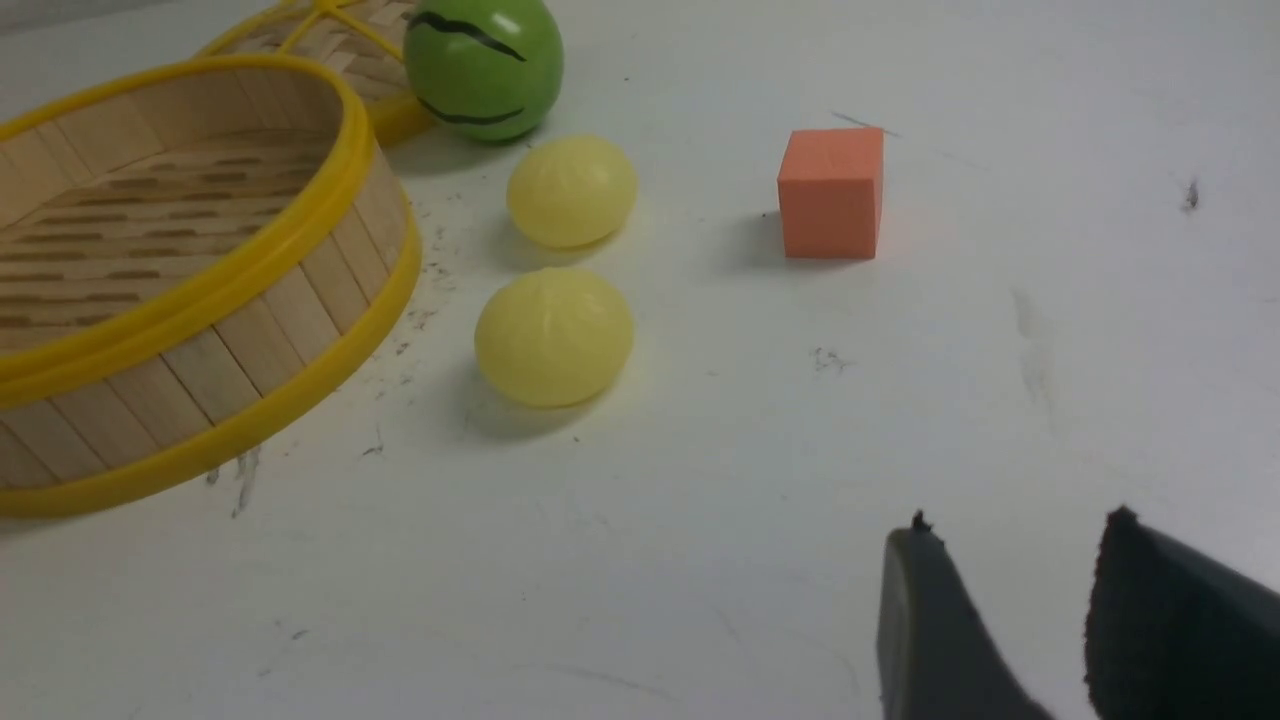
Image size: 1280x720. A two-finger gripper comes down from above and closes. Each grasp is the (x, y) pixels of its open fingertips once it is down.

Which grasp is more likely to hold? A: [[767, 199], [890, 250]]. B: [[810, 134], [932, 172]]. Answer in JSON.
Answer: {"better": "A", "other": "misses"}

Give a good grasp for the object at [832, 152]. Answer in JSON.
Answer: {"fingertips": [[763, 217], [914, 214]]}

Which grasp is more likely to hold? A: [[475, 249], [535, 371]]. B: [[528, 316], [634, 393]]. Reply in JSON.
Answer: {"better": "B", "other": "finger_hits_object"}

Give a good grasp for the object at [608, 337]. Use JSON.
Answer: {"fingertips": [[459, 407], [636, 294]]}

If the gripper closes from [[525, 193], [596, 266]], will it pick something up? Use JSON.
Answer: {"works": true}

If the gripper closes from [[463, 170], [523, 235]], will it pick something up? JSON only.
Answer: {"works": false, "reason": "finger_hits_object"}

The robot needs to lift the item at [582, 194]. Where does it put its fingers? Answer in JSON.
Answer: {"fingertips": [[477, 230], [670, 169]]}

